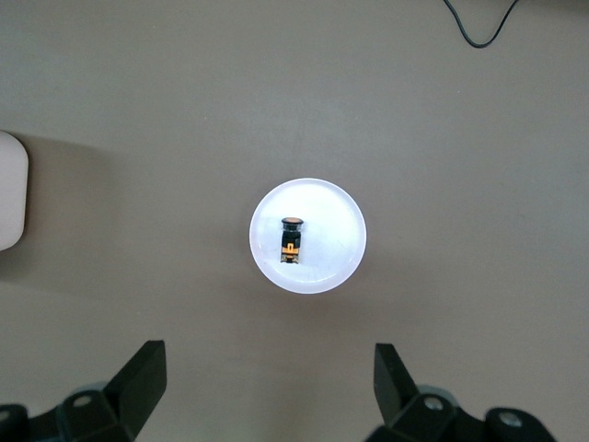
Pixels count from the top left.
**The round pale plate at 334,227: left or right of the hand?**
right

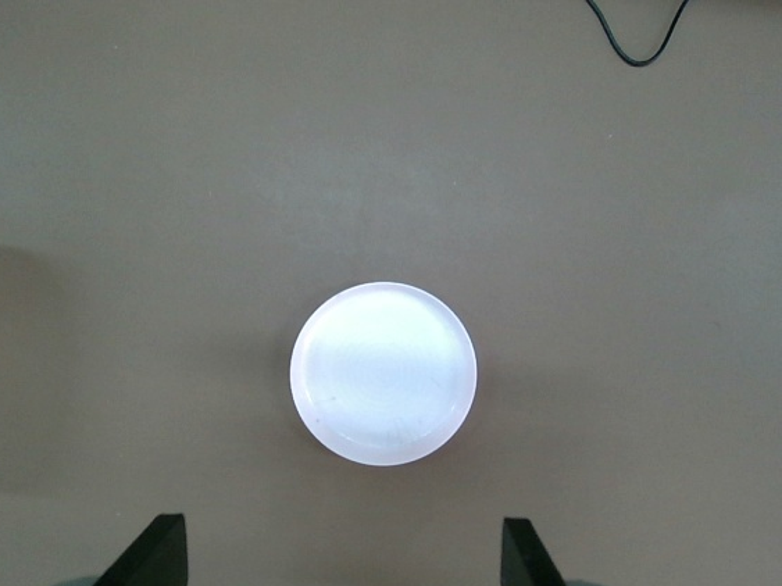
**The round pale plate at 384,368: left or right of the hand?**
right

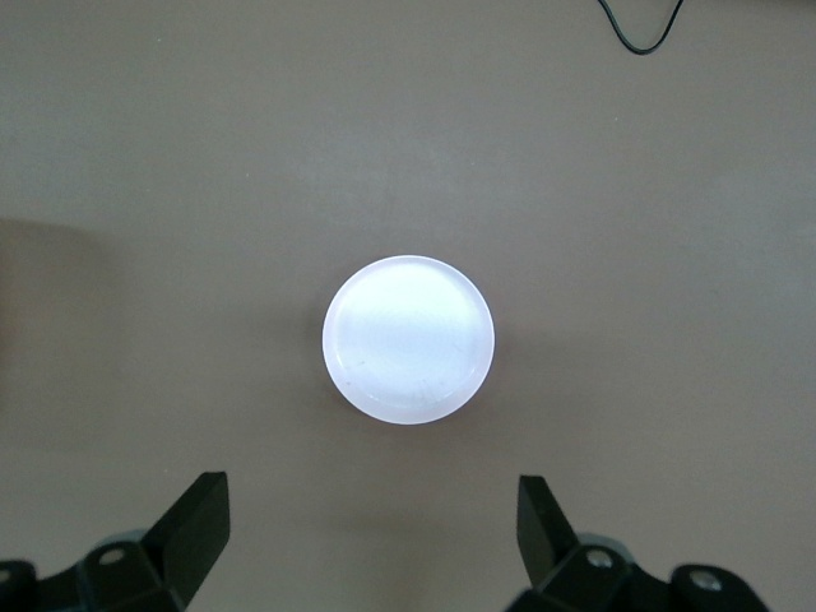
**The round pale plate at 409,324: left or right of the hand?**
right

